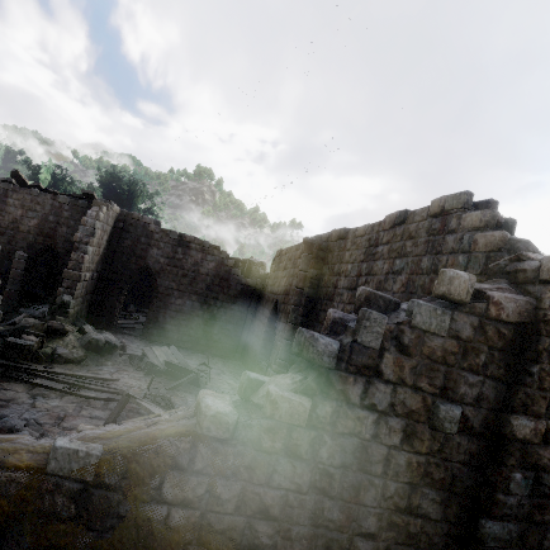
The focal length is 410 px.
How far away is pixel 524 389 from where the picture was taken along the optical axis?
547 cm

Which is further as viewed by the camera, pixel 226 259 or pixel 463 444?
pixel 226 259

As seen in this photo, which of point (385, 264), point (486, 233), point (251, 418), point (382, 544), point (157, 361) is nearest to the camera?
point (251, 418)

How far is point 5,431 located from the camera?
264 inches

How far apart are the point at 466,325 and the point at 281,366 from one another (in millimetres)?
10061

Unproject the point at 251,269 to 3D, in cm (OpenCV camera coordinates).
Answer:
(-168, -32, 2890)

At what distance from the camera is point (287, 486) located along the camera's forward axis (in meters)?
5.03

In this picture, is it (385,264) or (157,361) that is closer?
(385,264)

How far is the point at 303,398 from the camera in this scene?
5.07 metres

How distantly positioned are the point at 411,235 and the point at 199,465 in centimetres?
718

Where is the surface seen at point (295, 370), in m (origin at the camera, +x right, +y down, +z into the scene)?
(0.29, 1.36, 5.64)

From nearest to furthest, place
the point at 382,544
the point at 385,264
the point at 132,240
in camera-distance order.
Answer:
the point at 382,544, the point at 385,264, the point at 132,240

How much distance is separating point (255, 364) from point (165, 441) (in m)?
16.2

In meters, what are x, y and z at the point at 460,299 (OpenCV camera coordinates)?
(2.47, 0.35, 5.49)

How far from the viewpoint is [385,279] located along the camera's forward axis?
10.2 meters

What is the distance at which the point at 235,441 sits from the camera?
487cm

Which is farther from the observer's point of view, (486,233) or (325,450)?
(486,233)

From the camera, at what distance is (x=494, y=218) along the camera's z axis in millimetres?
7510

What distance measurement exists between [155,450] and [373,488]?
289 cm

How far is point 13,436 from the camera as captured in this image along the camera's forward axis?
4714 mm

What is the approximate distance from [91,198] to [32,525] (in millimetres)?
21504

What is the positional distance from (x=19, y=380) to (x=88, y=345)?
4629mm

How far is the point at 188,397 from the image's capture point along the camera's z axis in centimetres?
1370
